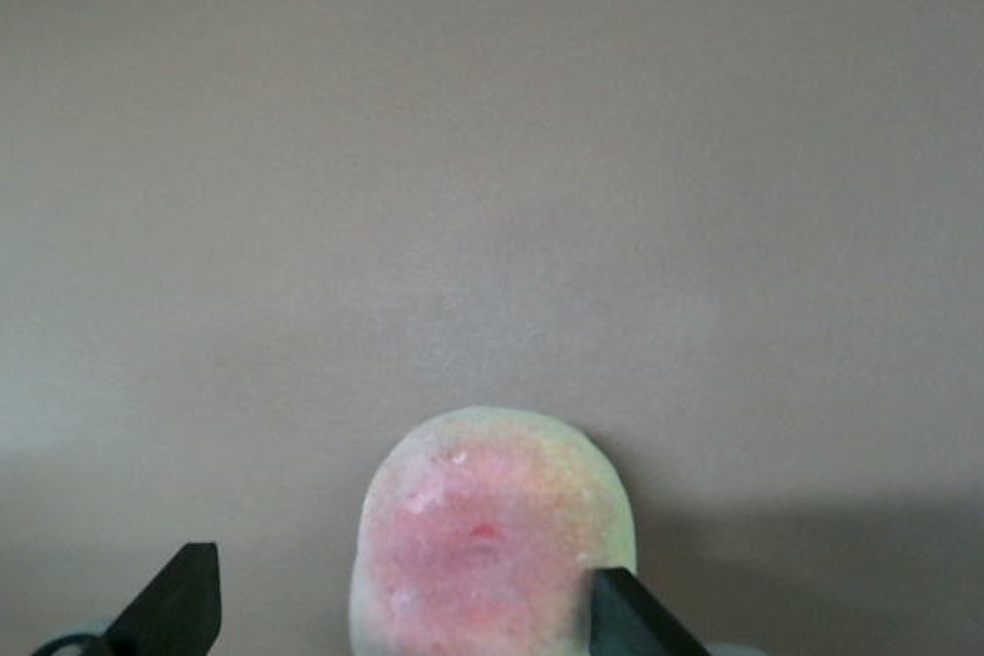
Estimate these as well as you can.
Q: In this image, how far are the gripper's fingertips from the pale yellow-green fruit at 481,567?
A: 1.1in.
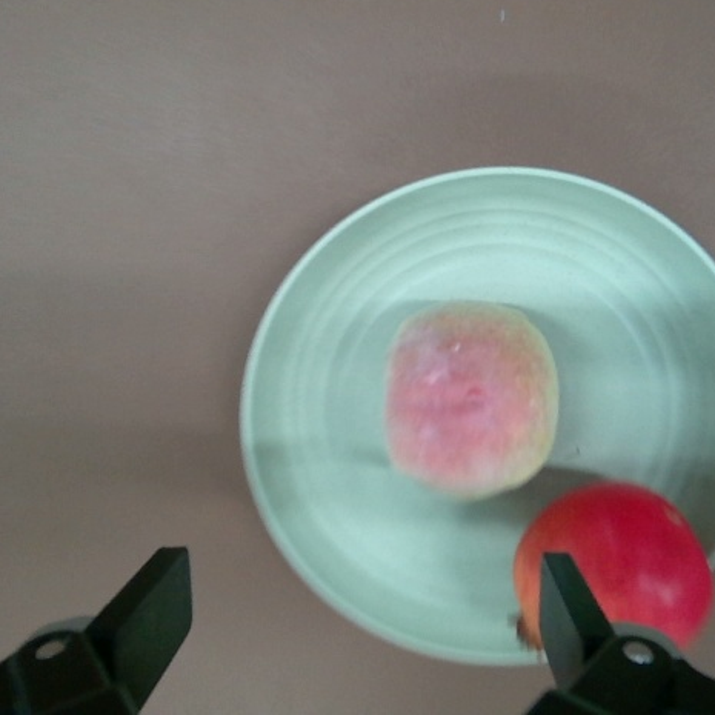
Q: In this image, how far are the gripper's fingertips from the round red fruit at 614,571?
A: 4.0in.
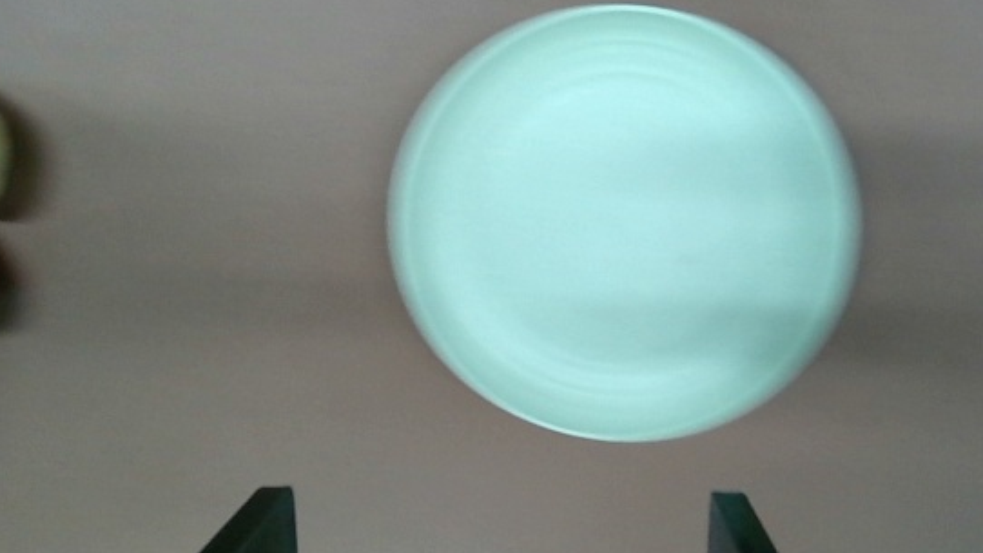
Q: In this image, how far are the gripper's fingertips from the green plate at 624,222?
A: 8.7in.
